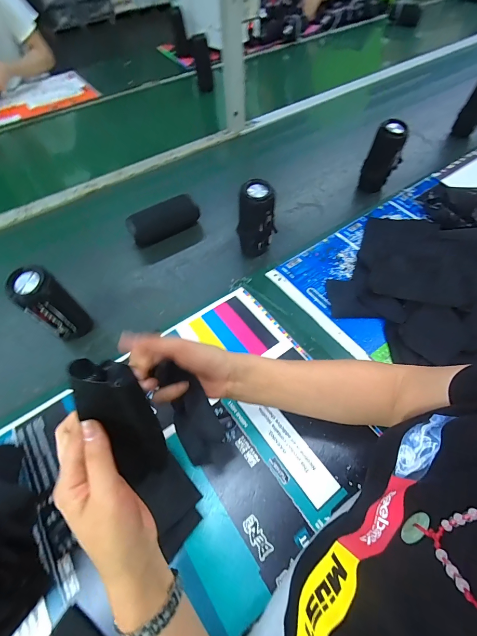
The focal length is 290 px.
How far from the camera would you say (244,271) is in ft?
2.031

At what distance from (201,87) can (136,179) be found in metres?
0.559

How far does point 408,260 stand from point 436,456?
403mm

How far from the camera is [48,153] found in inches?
44.58

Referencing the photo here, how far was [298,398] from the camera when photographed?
345 millimetres

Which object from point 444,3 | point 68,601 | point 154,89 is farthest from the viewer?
point 444,3

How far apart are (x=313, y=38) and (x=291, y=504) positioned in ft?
5.602

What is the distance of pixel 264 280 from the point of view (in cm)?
57.0

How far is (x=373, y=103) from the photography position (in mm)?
967

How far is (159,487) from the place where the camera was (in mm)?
375

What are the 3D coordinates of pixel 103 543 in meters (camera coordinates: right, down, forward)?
(-0.103, 0.172, 0.223)

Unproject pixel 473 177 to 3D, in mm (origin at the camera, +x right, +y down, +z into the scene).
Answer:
(564, -336, 702)

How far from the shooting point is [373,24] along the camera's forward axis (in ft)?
4.313

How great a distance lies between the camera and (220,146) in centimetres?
84.4

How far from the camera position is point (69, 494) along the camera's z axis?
230 millimetres

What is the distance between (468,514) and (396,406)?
183 mm

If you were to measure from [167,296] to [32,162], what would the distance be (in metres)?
0.975

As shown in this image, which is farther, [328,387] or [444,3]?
[444,3]

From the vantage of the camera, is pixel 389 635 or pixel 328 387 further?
pixel 328 387

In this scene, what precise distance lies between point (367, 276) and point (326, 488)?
363 millimetres

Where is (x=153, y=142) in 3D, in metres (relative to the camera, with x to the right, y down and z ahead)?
(-0.350, -0.719, 1.197)

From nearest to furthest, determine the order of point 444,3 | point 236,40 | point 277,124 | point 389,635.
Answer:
point 389,635
point 236,40
point 277,124
point 444,3

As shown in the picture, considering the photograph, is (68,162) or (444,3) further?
(444,3)
